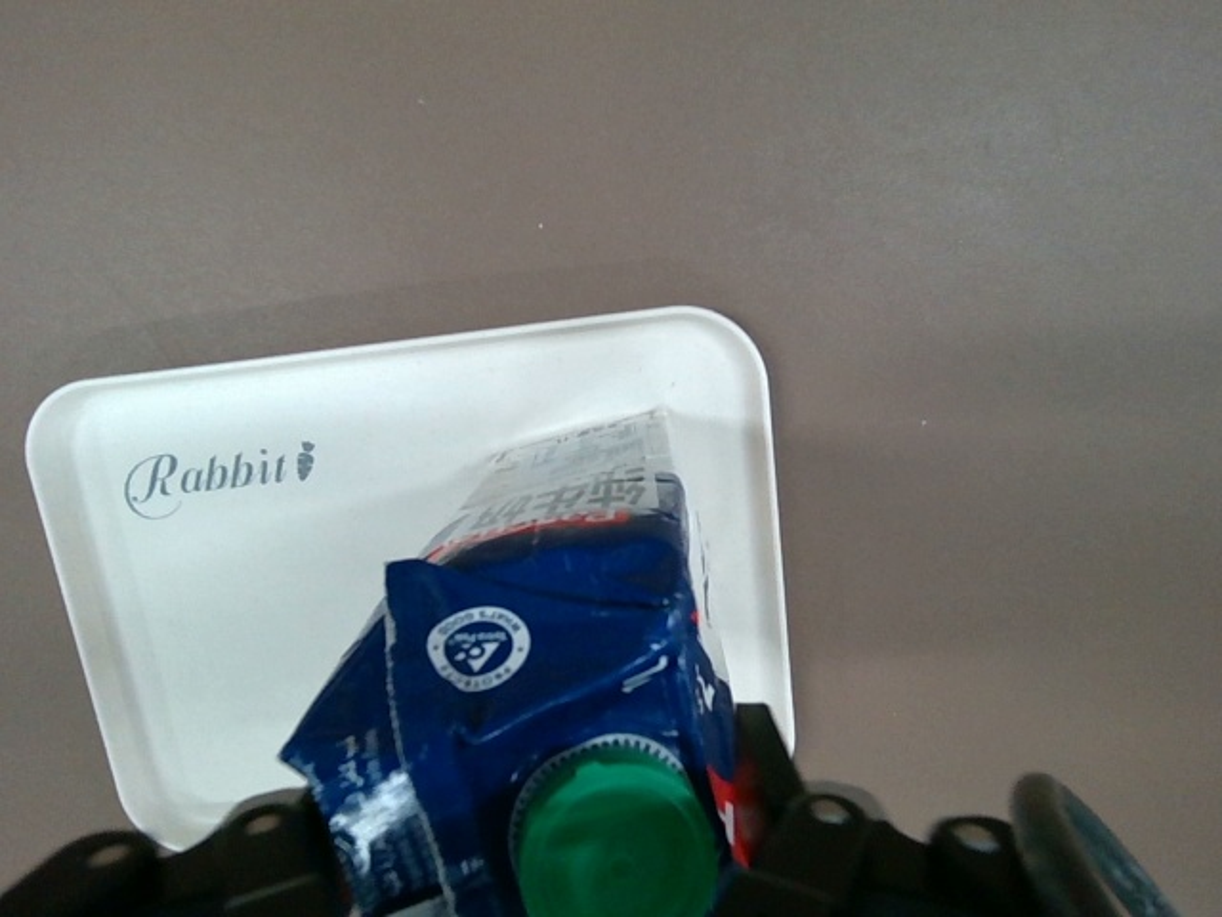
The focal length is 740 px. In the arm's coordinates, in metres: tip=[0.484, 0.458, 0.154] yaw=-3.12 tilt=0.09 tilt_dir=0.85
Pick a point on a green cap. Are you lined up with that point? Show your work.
Green cap: pixel (617, 841)
Spot straight below the gripper: (608, 537)
Error right in the image ≈ 0.013 m
Error up in the image ≈ 0.013 m (measured parallel to the ground, though from here the point appears below the landing spot)
Image right, in the arm's axes = (cos(yaw), sin(yaw)) = (cos(-3.12), sin(-3.12)) = (-1.000, -0.022)
Image up, in the arm's axes = (-sin(yaw), cos(yaw)) = (0.022, -1.000)
Move = error right * image right + error up * image up = 0.013 * (-1.000, -0.022) + 0.013 * (0.022, -1.000) = (-0.013, -0.013) m
Target = tip + move = (0.484, 0.458) + (-0.013, -0.013) = (0.471, 0.445) m
Length of the move = sqrt((-0.013)^2 + (-0.013)^2) = 0.018 m
Lined up (within 0.02 m)? 0.018 < 0.02, so yes
